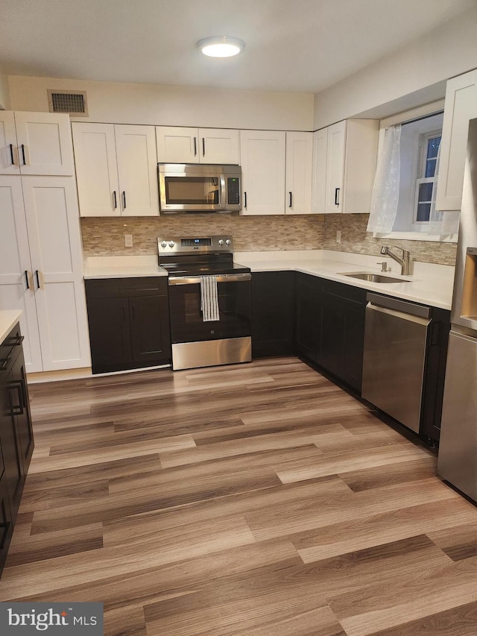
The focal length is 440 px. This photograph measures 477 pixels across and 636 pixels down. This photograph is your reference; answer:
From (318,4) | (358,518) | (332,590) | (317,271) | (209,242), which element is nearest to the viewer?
(332,590)

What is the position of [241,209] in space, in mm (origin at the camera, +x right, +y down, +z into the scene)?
(25, -1056, 4289)

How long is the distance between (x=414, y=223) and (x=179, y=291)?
80.9 inches

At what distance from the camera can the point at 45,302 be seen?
3611 millimetres

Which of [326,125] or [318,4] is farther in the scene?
[326,125]

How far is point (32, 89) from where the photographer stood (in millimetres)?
3613

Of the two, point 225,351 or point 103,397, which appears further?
point 225,351

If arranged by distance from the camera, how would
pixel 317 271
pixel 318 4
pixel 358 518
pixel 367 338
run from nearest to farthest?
pixel 358 518 < pixel 318 4 < pixel 367 338 < pixel 317 271

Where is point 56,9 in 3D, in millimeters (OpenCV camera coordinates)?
(-992, -1680, 2406)

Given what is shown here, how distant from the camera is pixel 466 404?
2086 millimetres

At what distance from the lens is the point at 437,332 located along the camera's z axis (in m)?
2.44

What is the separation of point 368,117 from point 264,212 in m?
1.24

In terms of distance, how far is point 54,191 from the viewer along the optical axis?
11.4 ft

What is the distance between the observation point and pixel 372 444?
8.79 feet

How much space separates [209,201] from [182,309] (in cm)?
106

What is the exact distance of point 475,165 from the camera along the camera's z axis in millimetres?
1925

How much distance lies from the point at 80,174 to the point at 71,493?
272 cm

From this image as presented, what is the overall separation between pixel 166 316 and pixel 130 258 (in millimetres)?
791

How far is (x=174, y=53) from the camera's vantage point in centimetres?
312

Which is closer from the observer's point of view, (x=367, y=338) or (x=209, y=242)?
(x=367, y=338)

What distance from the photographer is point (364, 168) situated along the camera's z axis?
3871 mm

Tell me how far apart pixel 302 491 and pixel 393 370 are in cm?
103

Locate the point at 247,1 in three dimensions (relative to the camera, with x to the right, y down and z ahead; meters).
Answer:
(0.05, -1.68, 2.35)
